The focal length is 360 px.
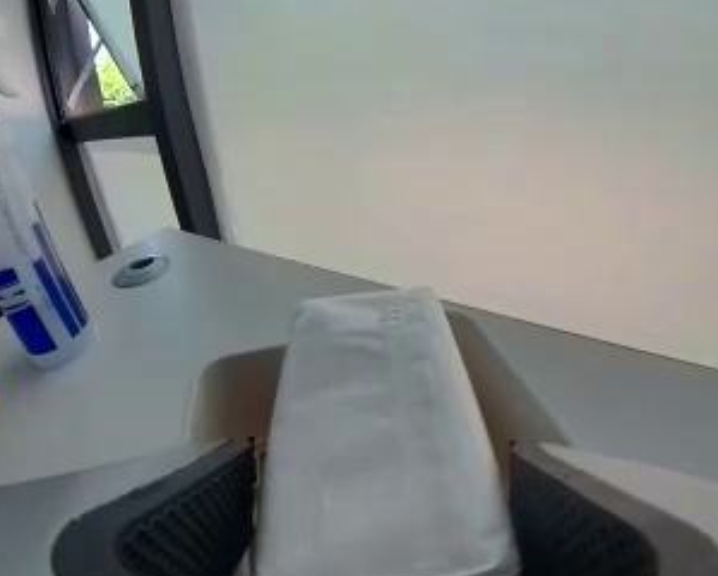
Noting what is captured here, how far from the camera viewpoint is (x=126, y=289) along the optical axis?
338 millimetres

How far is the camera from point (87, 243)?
144.5cm

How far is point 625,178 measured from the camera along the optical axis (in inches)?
16.74

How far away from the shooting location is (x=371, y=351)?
0.09 meters

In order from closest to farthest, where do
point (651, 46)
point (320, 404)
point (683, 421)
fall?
point (320, 404)
point (683, 421)
point (651, 46)

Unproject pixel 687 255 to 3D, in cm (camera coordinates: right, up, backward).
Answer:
(47.9, 4.4, -41.7)

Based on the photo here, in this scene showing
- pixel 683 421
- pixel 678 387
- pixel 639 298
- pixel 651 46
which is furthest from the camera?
pixel 639 298

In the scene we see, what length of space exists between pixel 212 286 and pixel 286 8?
56.4 cm

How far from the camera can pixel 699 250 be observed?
1.326ft

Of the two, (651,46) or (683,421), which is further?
(651,46)

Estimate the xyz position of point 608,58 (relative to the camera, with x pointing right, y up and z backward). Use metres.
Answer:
(0.321, 0.296, -0.362)

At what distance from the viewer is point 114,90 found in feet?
4.20

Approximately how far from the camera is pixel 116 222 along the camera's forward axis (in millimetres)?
1444

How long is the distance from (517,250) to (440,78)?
0.30 metres

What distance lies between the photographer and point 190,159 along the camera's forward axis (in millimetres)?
830

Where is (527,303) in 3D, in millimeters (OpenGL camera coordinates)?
(300, -29, -613)

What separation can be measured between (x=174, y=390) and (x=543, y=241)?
543 mm

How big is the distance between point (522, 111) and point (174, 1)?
78.9cm

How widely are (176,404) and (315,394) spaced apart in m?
0.17

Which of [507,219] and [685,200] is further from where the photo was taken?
[507,219]

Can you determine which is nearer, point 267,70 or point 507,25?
point 507,25

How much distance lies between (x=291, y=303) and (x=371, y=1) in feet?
1.68

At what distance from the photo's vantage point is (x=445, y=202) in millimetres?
604
